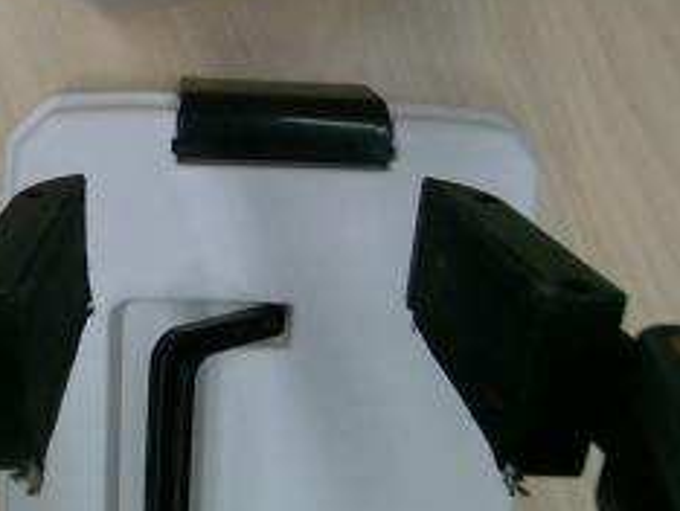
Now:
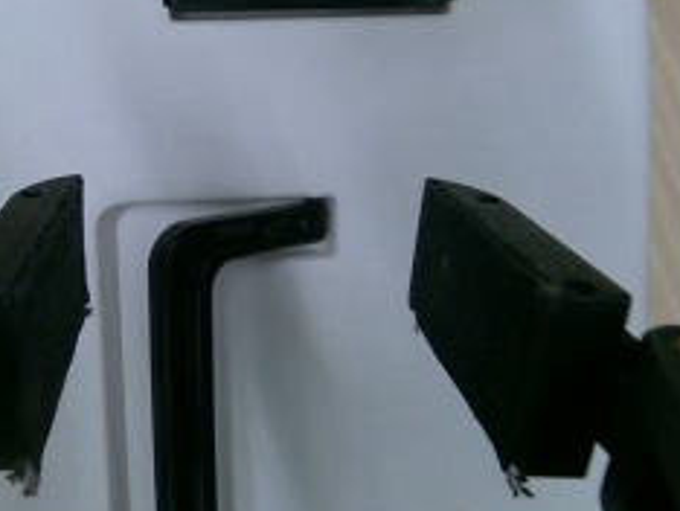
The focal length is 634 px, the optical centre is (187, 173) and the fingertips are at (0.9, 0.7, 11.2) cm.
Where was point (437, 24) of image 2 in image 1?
[380, 179]
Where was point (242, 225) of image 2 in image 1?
[222, 326]
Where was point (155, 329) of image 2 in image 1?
[152, 406]
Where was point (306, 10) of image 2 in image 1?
[281, 161]
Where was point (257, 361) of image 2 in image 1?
[227, 427]
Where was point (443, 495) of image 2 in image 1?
out of view
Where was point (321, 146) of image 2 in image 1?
[285, 267]
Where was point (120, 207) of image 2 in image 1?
[128, 302]
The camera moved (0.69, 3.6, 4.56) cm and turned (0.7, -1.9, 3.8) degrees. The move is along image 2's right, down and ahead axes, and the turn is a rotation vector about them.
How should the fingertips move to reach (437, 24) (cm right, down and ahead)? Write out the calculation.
Match in image 1: (380, 179)
Lens distortion: small
Without the rotation = (380, 179) rotated by (-0.7, 1.9, -3.8) degrees = (403, 173)
Shift in y = 173 − 24 = 149 px
Pixels from centre = 173 − 173 = 0 px
Depth = (focal length × move down − pixels from centre × move ahead) ÷ shift = (634 × 3.6 − 0 × 4.56) ÷ 149 = (2282.4 − 0) ÷ 149 = 2282.4 ÷ 149 = 15.3 cm
Right of the camera = (x − centre x) × depth ÷ focal length = (437 − 187) × 15.3 ÷ 634 = 6.0 cm
Down from the camera = (y − centre y) × depth ÷ focal length = (24 − 173) × 15.3 ÷ 634 = -3.6 cm
From the fingertips = (right, down, depth) − fingertips = (6.0, -3.6, 15.3) − (0.9, 0.7, 11.2) = (5.1, -4.3, 4.1) cm
Between the fingers? no
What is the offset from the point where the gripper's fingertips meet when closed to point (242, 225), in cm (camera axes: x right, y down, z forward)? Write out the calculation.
Match in image 1: (222, 326)
Lens distortion: small
Without the rotation = (222, 326) rotated by (-0.7, 1.9, -3.8) degrees = (254, 331)
Shift in y = 331 − 225 = 106 px
Pixels from centre = 331 − 173 = 158 px
Depth = (focal length × move down − pixels from centre × move ahead) ÷ shift = (634 × 3.6 − 158 × 4.56) ÷ 106 = (2282.4 − 720.48) ÷ 106 = 1561.92 ÷ 106 = 14.7 cm
Right of the camera = (x − centre x) × depth ÷ focal length = (242 − 187) × 14.7 ÷ 634 = 1.3 cm
Down from the camera = (y − centre y) × depth ÷ focal length = (225 − 173) × 14.7 ÷ 634 = 1.2 cm
From the fingertips = (right, down, depth) − fingertips = (1.3, 1.2, 14.7) − (0.9, 0.7, 11.2) = (0.4, 0.5, 3.5) cm
Between the fingers? no
